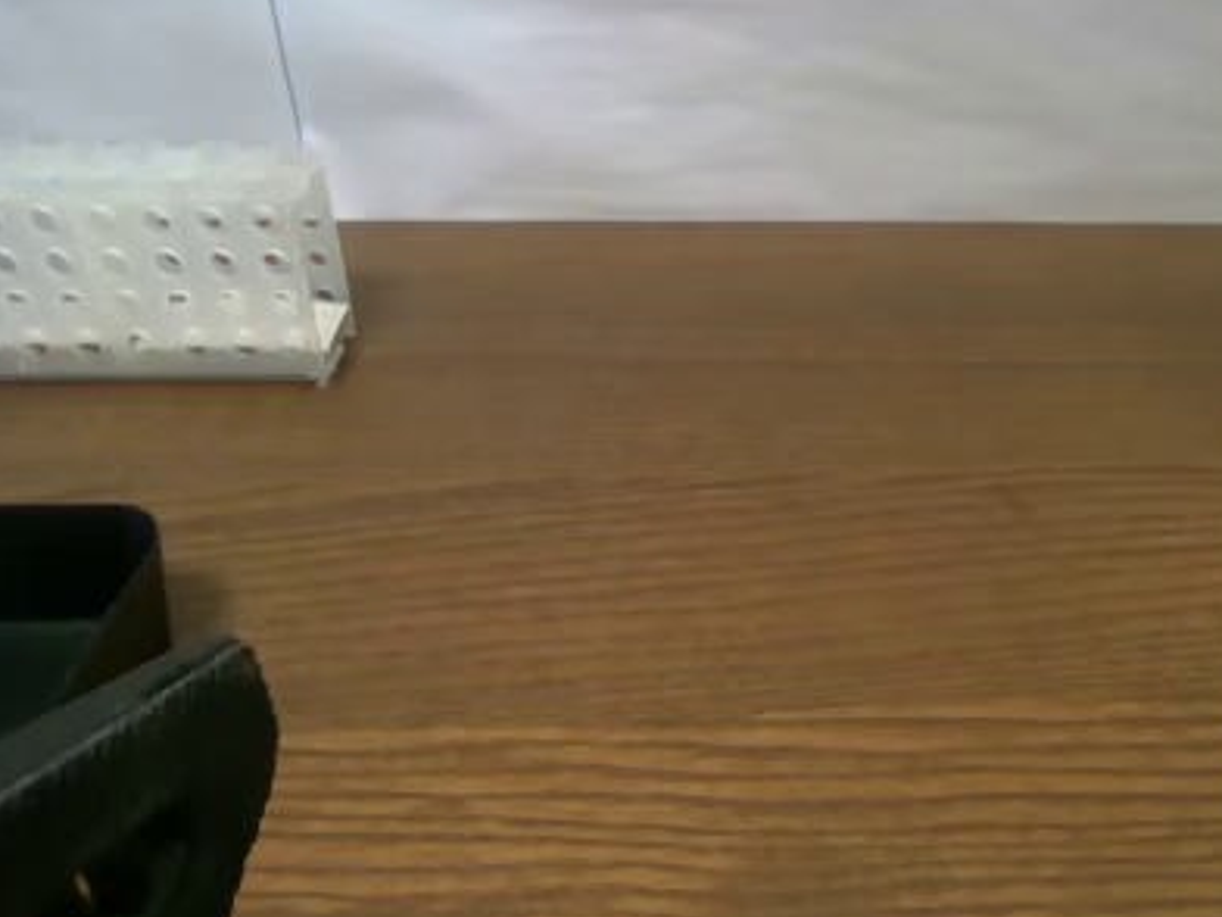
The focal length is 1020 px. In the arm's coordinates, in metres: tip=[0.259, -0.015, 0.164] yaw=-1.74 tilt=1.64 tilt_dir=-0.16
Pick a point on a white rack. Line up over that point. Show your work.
White rack: at (116, 263)
Going straight down, the gripper lands: below the image
Error right in the image ≈ -0.291 m
Error up in the image ≈ 0.304 m
Image right, in the arm's axes = (cos(yaw), sin(yaw)) = (cos(-1.74), sin(-1.74)) = (-0.168, -0.986)
Image up, in the arm's axes = (-sin(yaw), cos(yaw)) = (0.986, -0.168)
Move = error right × image right + error up × image up = -0.291 × (-0.168, -0.986) + 0.304 × (0.986, -0.168) = (0.349, 0.236) m
Goal = tip + move = (0.259, -0.015) + (0.349, 0.236) = (0.608, 0.221) m
Distance to move = √(0.349² + 0.236²) = 0.421 m
Lined up to begin with (within 0.02 m)? 0.421 ≥ 0.02, so no
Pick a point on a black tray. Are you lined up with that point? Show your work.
Black tray: at (32, 578)
Going straight down, the gripper lands: below the image
Error right in the image ≈ -0.239 m
Error up in the image ≈ 0.158 m
Image right, in the arm's axes = (cos(yaw), sin(yaw)) = (cos(-1.74), sin(-1.74)) = (-0.168, -0.986)
Image up, in the arm's axes = (-sin(yaw), cos(yaw)) = (0.986, -0.168)
Move = error right × image right + error up × image up = -0.239 × (-0.168, -0.986) + 0.158 × (0.986, -0.168) = (0.196, 0.209) m
Goal = tip + move = (0.259, -0.015) + (0.196, 0.209) = (0.455, 0.194) m
Distance to move = √(0.196² + 0.209²) = 0.287 m
Lined up (within 0.02 m)? 0.287 ≥ 0.02, so no
